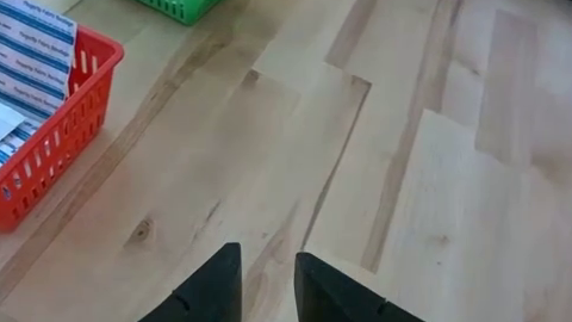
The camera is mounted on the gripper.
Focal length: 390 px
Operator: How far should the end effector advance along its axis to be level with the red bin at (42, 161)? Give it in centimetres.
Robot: 8.4 cm ahead.
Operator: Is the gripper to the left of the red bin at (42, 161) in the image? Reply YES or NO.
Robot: NO
